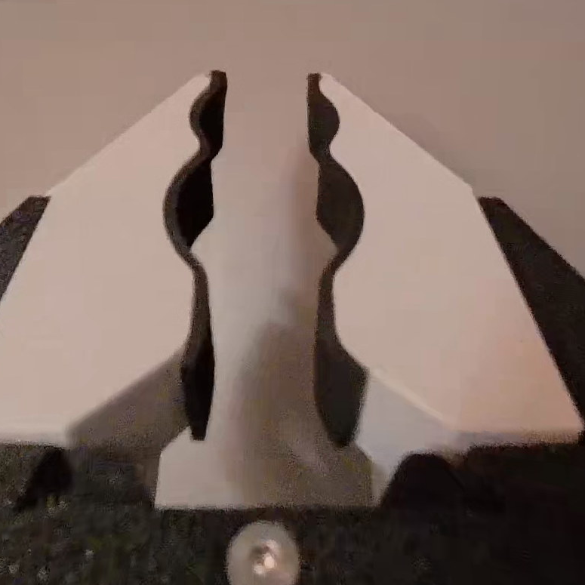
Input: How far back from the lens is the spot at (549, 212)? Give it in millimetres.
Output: The camera is 181 mm from the spot at (549, 212).
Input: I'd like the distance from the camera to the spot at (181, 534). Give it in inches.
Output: It's roughly 2.3 in from the lens.
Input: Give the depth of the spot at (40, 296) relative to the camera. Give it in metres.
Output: 0.080 m, roughly.
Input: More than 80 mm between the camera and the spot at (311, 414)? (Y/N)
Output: Y
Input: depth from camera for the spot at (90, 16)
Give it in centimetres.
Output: Roughly 20.3 cm from the viewpoint.
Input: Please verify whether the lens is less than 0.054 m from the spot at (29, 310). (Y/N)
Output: N
